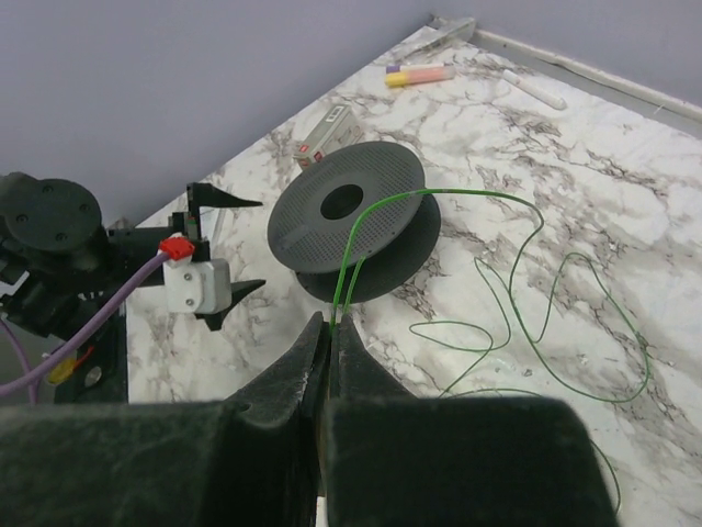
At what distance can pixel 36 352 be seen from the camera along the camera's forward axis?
2.269 feet

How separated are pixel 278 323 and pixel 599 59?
525 millimetres

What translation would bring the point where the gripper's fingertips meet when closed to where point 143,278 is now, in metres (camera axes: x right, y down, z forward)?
(-0.167, -0.010, 0.200)

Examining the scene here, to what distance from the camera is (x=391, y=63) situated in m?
0.780

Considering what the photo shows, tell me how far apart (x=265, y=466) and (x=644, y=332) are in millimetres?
388

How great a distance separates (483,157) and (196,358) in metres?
0.444

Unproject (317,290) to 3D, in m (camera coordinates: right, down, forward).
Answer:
(-0.045, 0.029, 0.522)

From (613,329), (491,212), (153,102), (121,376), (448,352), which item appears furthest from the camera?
(153,102)

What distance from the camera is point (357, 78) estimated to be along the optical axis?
0.801m

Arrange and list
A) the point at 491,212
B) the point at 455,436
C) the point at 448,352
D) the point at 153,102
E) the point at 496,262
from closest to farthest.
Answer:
the point at 455,436 → the point at 448,352 → the point at 496,262 → the point at 491,212 → the point at 153,102

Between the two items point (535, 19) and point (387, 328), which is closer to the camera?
point (387, 328)

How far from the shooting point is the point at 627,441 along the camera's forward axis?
0.309m

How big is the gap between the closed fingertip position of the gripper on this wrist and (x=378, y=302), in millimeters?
331

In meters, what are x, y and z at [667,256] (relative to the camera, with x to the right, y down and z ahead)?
(0.276, -0.009, 0.375)

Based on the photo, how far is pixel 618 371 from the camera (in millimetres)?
339

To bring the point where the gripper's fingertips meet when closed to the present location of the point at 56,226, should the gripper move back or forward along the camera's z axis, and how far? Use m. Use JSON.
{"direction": "forward", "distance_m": 0.152}

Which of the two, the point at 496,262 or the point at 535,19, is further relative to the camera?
the point at 535,19

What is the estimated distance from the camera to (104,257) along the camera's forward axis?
0.349 metres

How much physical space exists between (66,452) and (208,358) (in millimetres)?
542

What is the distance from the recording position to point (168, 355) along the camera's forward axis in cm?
57.3

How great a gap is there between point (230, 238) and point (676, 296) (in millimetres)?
562

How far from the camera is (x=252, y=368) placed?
499 millimetres

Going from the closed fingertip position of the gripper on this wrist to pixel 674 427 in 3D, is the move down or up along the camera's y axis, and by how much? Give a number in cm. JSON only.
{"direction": "down", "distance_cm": 9.5}

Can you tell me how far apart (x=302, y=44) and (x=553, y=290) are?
25.67 inches

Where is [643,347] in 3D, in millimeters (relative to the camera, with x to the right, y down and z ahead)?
(232, 65, 341)

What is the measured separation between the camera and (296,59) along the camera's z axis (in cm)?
80.7

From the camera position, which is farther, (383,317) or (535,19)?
(535,19)
